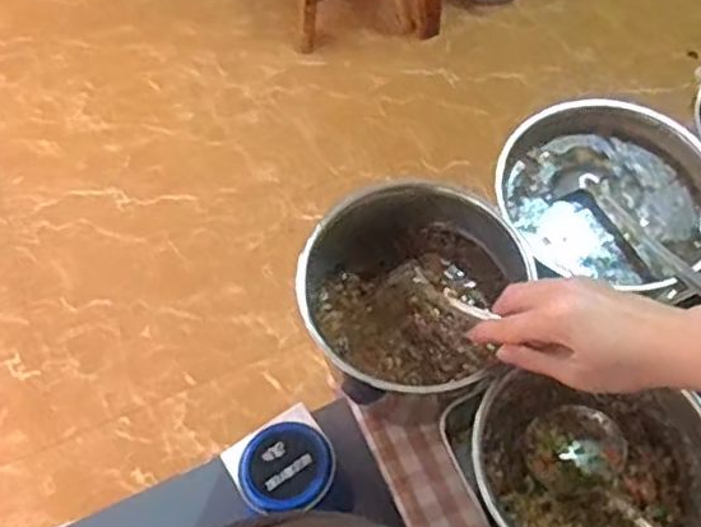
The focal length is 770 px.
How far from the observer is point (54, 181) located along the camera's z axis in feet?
5.168

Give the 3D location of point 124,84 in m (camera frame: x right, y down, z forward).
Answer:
(-0.511, -0.403, 1.699)

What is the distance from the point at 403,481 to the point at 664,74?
1.415 meters

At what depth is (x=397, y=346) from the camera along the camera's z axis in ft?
1.996

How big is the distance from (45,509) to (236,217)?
622mm

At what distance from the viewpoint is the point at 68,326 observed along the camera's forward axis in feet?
4.641

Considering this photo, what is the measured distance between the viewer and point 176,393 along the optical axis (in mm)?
1370

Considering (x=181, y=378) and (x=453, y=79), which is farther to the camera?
(x=453, y=79)

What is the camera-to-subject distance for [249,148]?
1608mm

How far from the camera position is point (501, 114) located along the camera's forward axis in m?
1.708

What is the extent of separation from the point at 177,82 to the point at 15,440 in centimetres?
82.4

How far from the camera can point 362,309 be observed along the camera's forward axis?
0.615m

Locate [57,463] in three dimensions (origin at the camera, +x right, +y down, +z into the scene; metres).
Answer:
(-0.487, 0.330, 1.294)

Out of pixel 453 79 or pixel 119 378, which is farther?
pixel 453 79

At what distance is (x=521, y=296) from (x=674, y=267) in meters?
0.155

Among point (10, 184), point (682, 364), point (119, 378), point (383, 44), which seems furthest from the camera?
point (383, 44)

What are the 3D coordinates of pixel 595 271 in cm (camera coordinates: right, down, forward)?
(19.0, 0.5, 60.8)

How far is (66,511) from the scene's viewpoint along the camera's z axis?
1.264 m

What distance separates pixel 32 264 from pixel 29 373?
0.225 meters

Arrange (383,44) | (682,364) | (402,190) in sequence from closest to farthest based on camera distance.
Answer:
(682,364), (402,190), (383,44)

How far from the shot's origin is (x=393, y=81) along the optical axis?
1.697 meters

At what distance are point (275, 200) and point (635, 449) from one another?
1065 mm

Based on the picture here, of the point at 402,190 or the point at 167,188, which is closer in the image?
the point at 402,190
